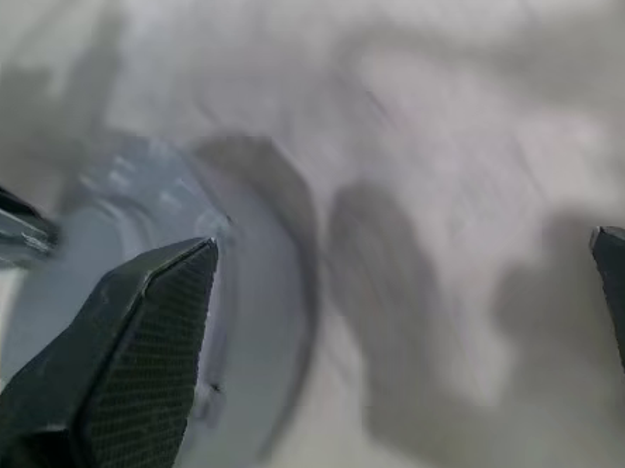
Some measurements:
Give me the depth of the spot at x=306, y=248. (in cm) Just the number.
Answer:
15.1
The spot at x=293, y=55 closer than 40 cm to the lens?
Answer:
Yes.
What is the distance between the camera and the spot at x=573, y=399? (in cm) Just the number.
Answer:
9.9
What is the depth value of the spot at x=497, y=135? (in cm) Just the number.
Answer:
12.6
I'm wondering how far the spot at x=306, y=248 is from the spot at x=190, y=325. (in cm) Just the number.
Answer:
6.3
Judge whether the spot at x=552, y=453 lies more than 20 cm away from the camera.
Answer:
No.
